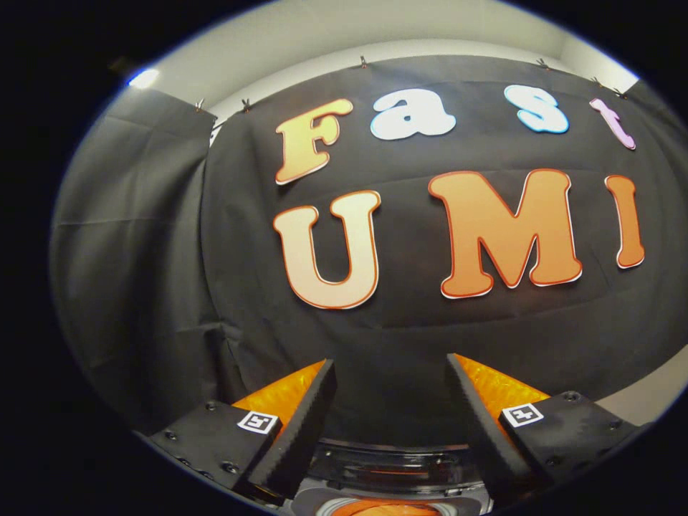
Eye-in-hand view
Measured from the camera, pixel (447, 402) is 0.468 meters away.
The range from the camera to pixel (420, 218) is 0.529 meters.
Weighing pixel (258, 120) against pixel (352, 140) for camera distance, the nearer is pixel (352, 140).
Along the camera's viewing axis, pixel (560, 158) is 0.380 meters out.
